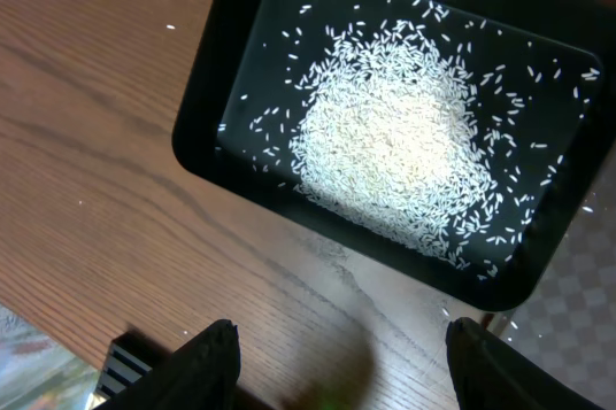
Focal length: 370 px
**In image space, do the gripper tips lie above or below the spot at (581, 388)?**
In the picture, the gripper tips are above the spot at (581, 388).

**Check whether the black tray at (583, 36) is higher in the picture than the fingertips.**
Yes.

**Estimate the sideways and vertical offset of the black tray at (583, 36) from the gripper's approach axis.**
Move 15.1 cm to the right and 6.7 cm up.

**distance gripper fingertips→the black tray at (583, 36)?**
The black tray at (583, 36) is 24.5 cm away.

